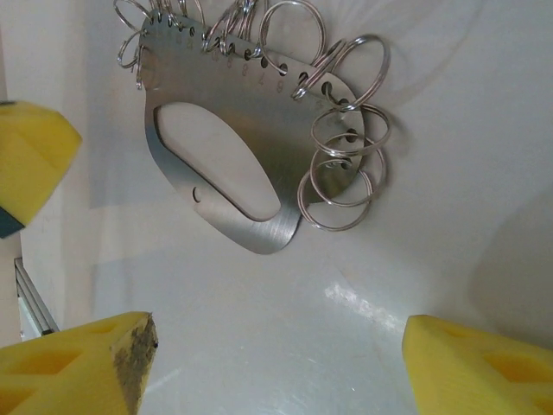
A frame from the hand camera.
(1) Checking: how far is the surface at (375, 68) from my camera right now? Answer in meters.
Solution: Approximately 0.100 meters.
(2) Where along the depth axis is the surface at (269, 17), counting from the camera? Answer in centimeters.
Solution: 12.5 centimeters.
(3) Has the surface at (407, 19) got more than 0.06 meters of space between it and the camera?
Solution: Yes.
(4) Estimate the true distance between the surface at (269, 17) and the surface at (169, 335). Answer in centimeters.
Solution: 18.6 centimeters
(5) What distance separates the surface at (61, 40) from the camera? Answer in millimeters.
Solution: Somewhere near 291 millimeters.
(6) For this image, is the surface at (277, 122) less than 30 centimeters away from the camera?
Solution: Yes.
